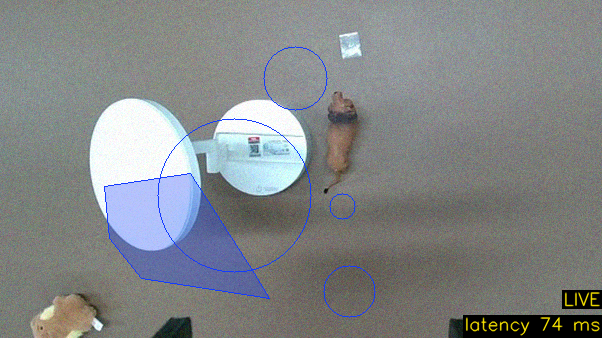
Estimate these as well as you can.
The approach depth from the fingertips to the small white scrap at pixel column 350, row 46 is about 39 centimetres.
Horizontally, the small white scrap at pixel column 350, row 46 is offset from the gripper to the right.
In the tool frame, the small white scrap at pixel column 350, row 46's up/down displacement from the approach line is 17 centimetres up.
